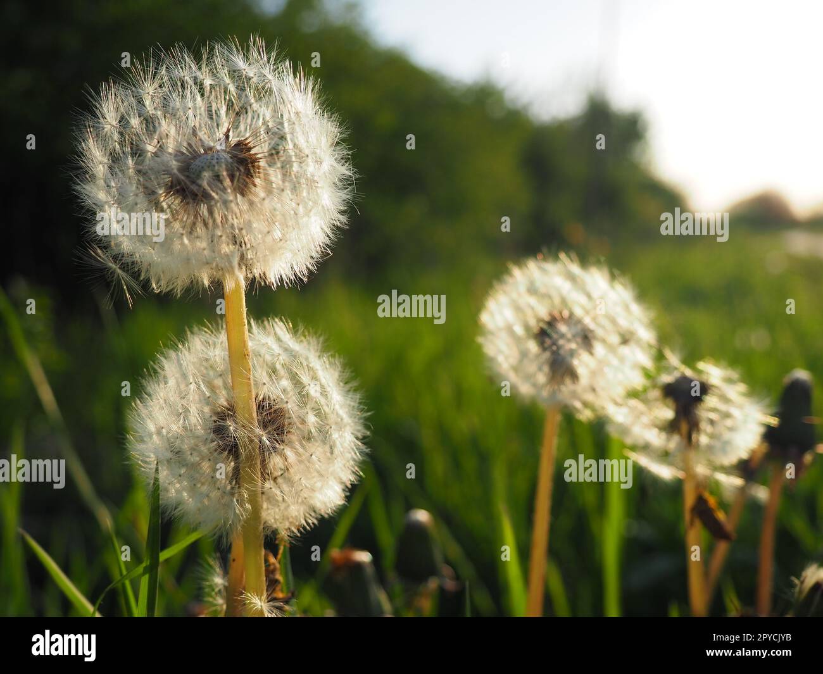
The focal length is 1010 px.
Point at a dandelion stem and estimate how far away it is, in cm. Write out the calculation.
Pixel: (245, 440)
Edges: (233, 276), (257, 615)
Size in the image = sqrt((257 - 233)**2 + (615 - 276)**2) = 340 px
Real size ~ 5.9 cm
Distance from the camera = focal length * real size / size in the image = 1010 * 5.9 / 340 = 17.5 cm
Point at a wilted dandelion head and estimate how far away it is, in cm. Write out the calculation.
Pixel: (216, 168)
Edges: (80, 136), (346, 200)
Size in the image = sqrt((346 - 80)**2 + (200 - 136)**2) = 274 px
Real size ~ 4.9 cm
Distance from the camera = focal length * real size / size in the image = 1010 * 4.9 / 274 = 18.1 cm
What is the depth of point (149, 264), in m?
0.175
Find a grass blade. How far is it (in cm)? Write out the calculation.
Pixel: (613, 536)
Edges: (611, 616), (615, 438)
Size in the image = sqrt((615 - 611)**2 + (616 - 438)**2) = 178 px
Real size ~ 4.7 cm
Distance from the camera = focal length * real size / size in the image = 1010 * 4.7 / 178 = 26.7 cm
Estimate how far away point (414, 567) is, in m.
0.257
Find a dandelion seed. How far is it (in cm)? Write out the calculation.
Pixel: (564, 359)
Edges: (534, 616), (573, 260)
Size in the image = sqrt((573 - 534)**2 + (616 - 260)**2) = 358 px
Real size ~ 8.6 cm
Distance from the camera = focal length * real size / size in the image = 1010 * 8.6 / 358 = 24.3 cm
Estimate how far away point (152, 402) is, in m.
0.190
